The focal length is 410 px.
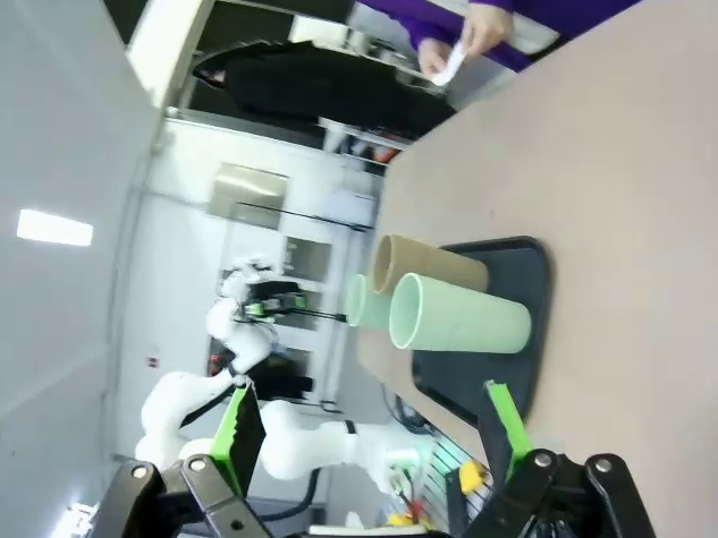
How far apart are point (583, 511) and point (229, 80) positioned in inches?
97.93

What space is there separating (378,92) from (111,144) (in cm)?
224.2

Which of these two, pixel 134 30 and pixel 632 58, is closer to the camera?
pixel 632 58

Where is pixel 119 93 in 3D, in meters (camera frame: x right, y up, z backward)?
(-1.930, 1.429, -2.723)

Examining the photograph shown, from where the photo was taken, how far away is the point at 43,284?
2.17 m

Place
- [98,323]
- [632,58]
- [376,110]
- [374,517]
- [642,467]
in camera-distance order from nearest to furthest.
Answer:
[642,467], [632,58], [376,110], [374,517], [98,323]

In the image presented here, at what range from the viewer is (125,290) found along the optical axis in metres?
3.77

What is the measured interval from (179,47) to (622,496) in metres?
4.77

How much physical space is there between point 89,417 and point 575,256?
4059 millimetres

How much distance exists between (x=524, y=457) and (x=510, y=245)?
0.47 metres

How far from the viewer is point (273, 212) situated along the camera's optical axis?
423.9 cm

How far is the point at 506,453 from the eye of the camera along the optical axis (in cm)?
10.2

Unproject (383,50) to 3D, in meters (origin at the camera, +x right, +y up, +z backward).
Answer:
(0.210, 1.903, -3.231)

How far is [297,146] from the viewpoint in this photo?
4.36 metres

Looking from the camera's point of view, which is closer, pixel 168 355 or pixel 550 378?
pixel 550 378

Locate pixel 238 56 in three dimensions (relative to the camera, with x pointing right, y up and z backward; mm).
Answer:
(-703, 1247, -2116)

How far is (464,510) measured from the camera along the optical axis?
71.4 cm

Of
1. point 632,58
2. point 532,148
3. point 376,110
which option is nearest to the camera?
point 632,58

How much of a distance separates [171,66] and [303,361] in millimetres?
3453

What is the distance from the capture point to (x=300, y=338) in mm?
4244

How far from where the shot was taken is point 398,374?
0.84 meters

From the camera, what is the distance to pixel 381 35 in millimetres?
2806

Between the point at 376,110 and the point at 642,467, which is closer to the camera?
the point at 642,467
